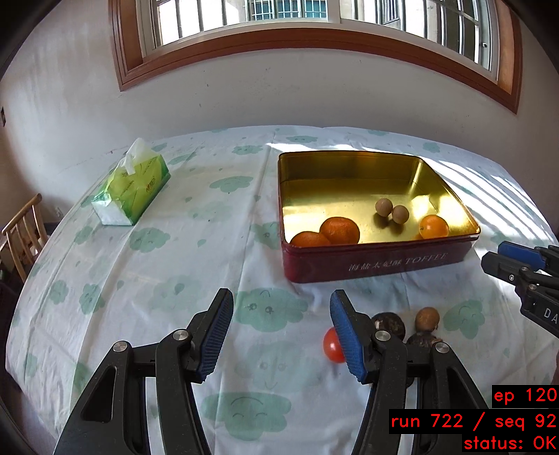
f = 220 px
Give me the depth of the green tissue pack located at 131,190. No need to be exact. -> The distance from the camera to the green tissue pack located at 131,190 is 11 inches.
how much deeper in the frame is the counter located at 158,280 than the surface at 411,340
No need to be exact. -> How much farther the counter located at 158,280 is than the surface at 411,340 from the camera: 3 inches.
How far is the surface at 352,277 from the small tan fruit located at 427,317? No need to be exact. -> The actual distance between the surface at 352,277 and the small tan fruit located at 427,317 is close to 3 inches.
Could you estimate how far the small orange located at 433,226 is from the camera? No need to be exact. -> From the lens, the small orange located at 433,226 is about 8 inches away.
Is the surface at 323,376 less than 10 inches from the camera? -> yes
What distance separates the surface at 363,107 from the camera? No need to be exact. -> The estimated depth of the surface at 363,107 from the camera is 21 inches.
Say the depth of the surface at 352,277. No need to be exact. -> The surface at 352,277 has a depth from the camera of 8 inches.
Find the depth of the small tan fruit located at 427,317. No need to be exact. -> Looking through the camera, the small tan fruit located at 427,317 is about 6 inches away.
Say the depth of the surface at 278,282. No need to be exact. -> The surface at 278,282 is at a depth of 8 inches.
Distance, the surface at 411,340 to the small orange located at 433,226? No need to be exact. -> The surface at 411,340 and the small orange located at 433,226 sit about 6 inches from each other.
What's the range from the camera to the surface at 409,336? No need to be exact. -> The surface at 409,336 has a depth from the camera of 6 inches.
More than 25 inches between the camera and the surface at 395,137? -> no
